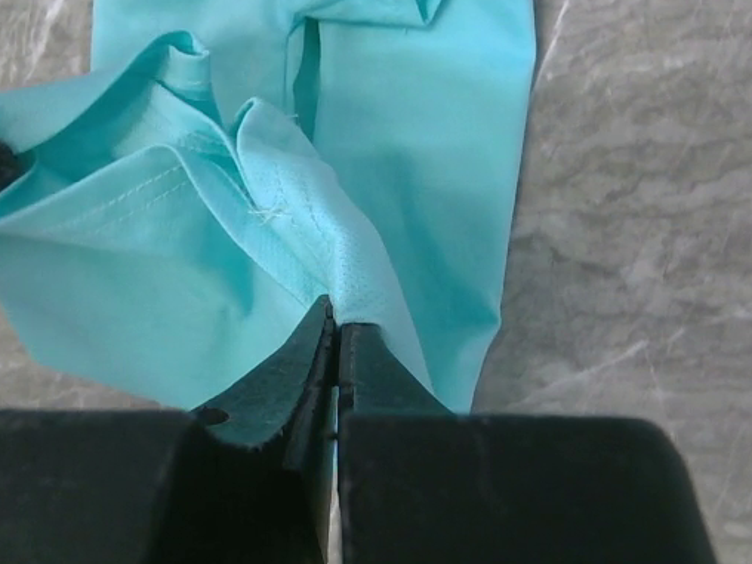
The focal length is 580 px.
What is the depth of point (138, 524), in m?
0.030
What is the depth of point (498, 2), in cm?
23.6
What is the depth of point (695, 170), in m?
0.225
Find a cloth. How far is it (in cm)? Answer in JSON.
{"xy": [353, 5], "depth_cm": 24.2}
